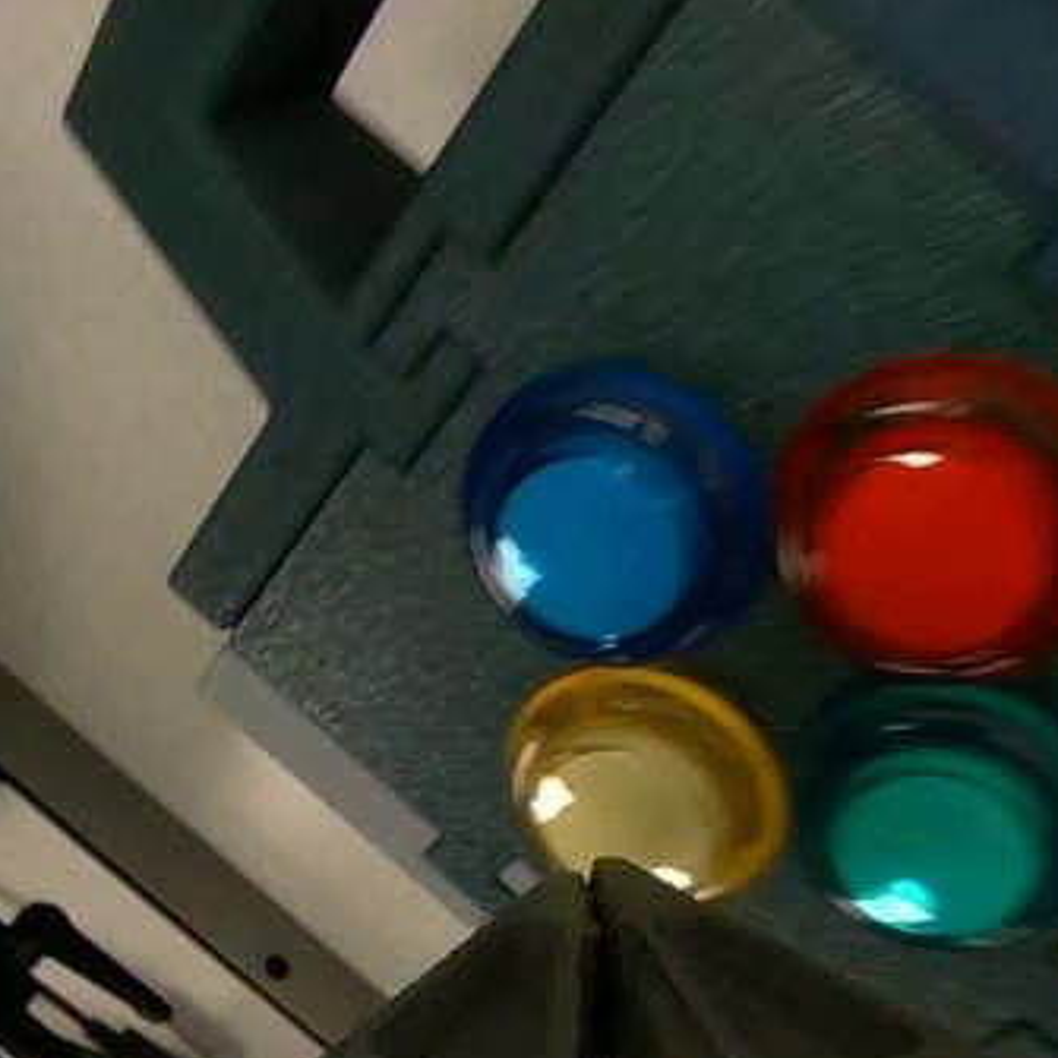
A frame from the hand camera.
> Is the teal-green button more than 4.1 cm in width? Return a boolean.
false
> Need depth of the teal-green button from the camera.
Somewhere near 13.8 cm.
